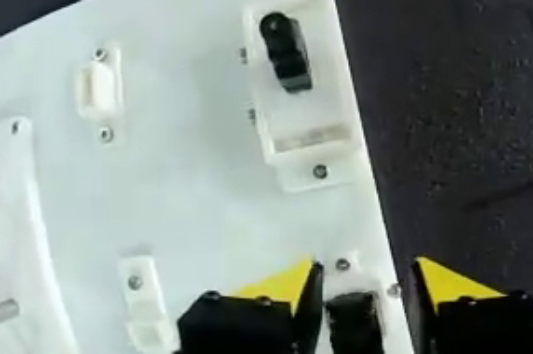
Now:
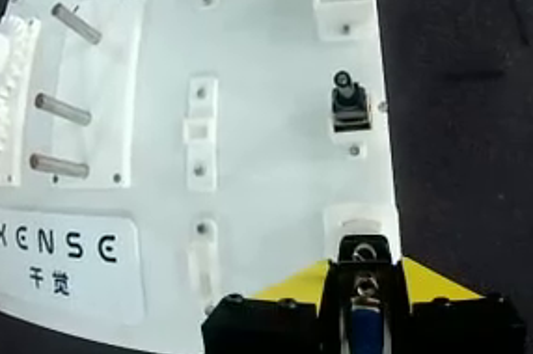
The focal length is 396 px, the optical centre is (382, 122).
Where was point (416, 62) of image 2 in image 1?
[428, 190]
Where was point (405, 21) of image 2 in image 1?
[404, 126]
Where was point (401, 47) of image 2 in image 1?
[404, 170]
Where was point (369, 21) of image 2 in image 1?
[352, 149]
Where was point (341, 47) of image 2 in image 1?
[317, 199]
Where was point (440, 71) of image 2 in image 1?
[463, 197]
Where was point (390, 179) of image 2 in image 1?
out of view
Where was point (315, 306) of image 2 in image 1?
on the gripper
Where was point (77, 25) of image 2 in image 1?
out of view
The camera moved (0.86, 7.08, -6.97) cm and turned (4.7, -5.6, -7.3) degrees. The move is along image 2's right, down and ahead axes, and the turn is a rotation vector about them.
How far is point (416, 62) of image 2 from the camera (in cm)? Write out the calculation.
Match in image 1: (428, 190)
Lens distortion: small
With the camera's turn undone = (428, 190) rotated by (-4.7, 5.6, 7.3) degrees = (457, 233)
Parallax in y = 233 - 62 = 171 px
Pixels from centre = 233 - 122 = 111 px
Depth = (focal length * move down - pixels from centre * move ahead) / parallax = (396 * 7.08 - 111 * (-6.97)) / 171 = (2803.68 - (-773.67)) / 171 = 3577.35 / 171 = 20.9 cm
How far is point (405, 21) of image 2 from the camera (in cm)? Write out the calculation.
Match in image 1: (404, 126)
Lens distortion: small
With the camera's turn undone = (404, 126) rotated by (-4.7, 5.6, 7.3) degrees = (440, 164)
Parallax in y = 164 - 21 = 143 px
Pixels from centre = 164 - 122 = 42 px
Depth = (focal length * move down - pixels from centre * move ahead) / parallax = (396 * 7.08 - 42 * (-6.97)) / 143 = (2803.68 - (-292.74)) / 143 = 3096.42 / 143 = 21.7 cm
